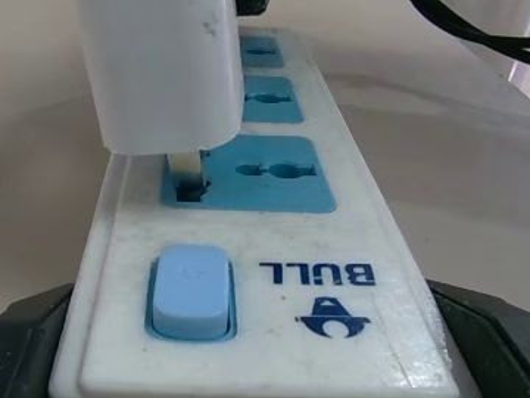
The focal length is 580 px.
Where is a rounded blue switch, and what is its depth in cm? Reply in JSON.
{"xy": [190, 295], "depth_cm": 8.2}
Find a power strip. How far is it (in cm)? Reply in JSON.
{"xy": [255, 357], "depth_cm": 7.8}
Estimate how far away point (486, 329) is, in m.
0.076
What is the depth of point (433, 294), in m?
0.091
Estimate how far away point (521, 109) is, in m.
0.257
